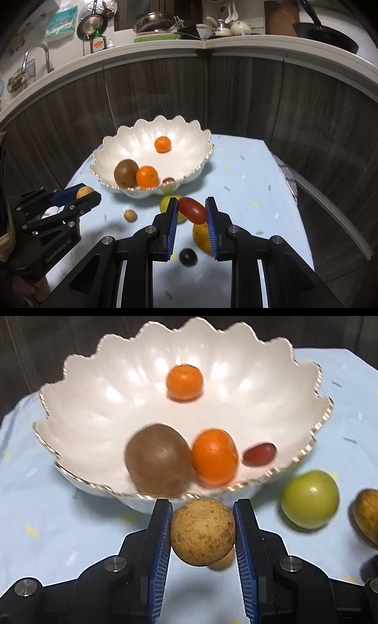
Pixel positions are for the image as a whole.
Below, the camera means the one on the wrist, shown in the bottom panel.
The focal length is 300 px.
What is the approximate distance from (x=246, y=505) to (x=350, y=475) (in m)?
0.20

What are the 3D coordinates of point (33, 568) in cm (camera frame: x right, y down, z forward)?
(-12.8, 8.4, 21.5)

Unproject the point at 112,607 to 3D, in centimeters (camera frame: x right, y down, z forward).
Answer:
(-1.9, 3.4, 6.7)

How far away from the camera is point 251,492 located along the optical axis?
8.07 inches

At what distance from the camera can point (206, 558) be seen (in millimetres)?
110

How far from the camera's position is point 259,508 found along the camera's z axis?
0.25 metres

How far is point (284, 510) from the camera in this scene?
0.23 metres

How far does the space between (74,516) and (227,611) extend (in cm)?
15.0

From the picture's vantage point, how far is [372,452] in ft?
0.91

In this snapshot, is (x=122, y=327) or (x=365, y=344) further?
(x=122, y=327)

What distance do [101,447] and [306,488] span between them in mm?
197

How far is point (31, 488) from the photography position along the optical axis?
27.0 cm

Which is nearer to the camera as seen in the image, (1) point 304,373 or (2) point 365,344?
(1) point 304,373

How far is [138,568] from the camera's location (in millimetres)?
81

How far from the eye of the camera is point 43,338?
1.386 feet

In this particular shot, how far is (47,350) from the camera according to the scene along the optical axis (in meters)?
0.44

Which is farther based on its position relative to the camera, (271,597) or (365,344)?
(365,344)

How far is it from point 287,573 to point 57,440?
23.2 centimetres

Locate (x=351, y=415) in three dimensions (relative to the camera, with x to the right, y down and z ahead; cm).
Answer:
(19.6, -6.2, 32.1)

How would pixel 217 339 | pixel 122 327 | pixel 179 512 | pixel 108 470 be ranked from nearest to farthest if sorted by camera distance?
pixel 179 512
pixel 108 470
pixel 217 339
pixel 122 327

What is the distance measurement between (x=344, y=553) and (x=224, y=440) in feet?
0.45

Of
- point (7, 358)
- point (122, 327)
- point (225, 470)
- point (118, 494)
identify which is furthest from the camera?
point (122, 327)

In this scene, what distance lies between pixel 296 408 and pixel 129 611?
0.27 meters
